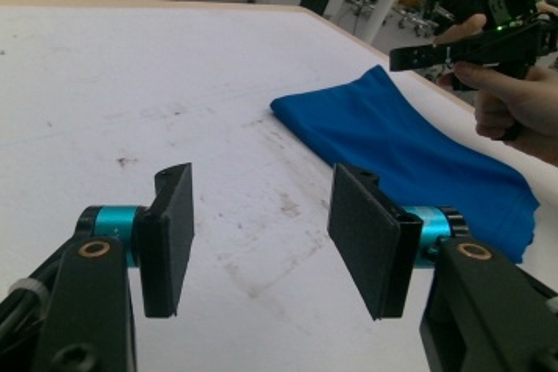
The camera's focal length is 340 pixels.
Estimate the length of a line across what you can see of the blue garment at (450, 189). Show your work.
Actual size ≈ 22.2 cm
Endpoints: (322, 91), (524, 246)
Size in the image = √((524 − 322)² + (246 − 91)²) = 255 px
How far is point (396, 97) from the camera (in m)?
0.40
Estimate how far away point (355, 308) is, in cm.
19.4
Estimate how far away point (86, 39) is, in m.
0.33
